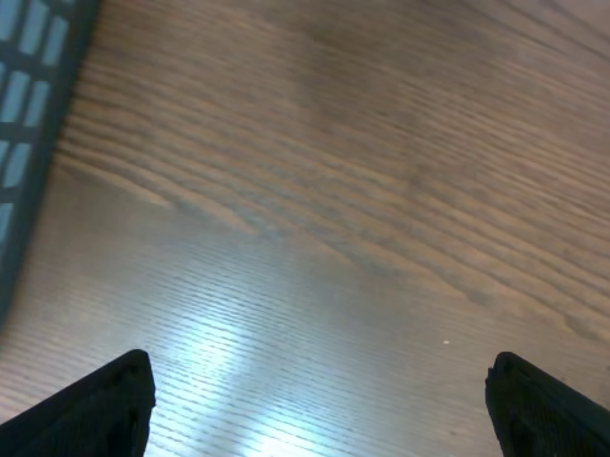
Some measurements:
Along the camera's viewing axis, the surface at x=453, y=409 is 311 millimetres out.
The surface at x=338, y=343 has a depth from the camera of 305 millimetres.
The depth of the surface at x=92, y=258 is 296 millimetres.
The surface at x=258, y=109 is at a depth of 288 millimetres.
The estimated depth of the surface at x=193, y=95 from the camera is 286 millimetres.
The estimated depth of the surface at x=183, y=80 from the camera is 285 millimetres.
